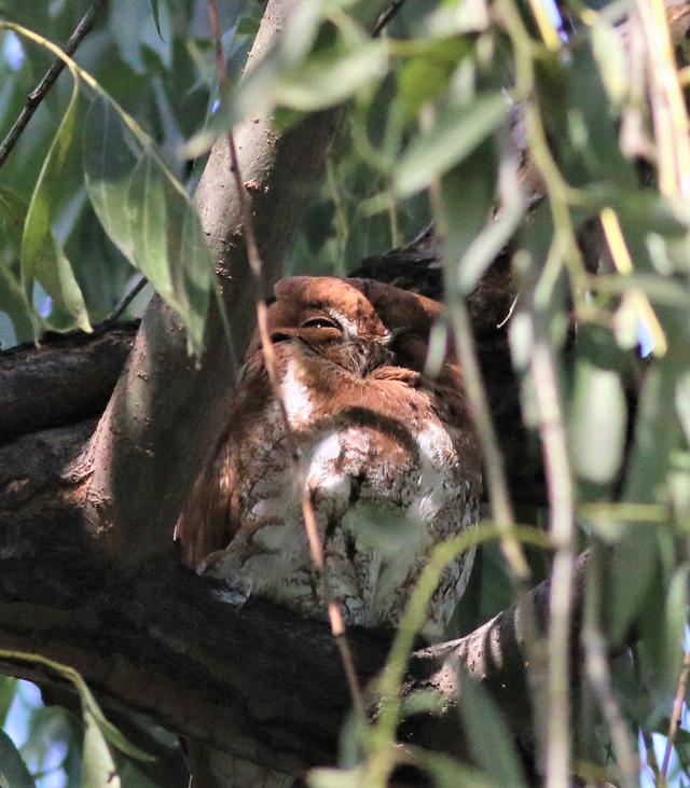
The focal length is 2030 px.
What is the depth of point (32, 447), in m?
0.929
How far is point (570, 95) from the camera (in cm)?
63.5
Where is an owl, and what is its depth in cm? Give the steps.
Pixel: (344, 457)
Endpoints: (312, 616), (373, 282)
Apparent size = √((373 - 312)² + (616 - 282)²) = 340 px
Actual size ≈ 17.6 cm
Depth = focal length × actual size / apparent size = 2030 × 17.6 / 340 = 105.1 cm
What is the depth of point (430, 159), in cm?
61.0
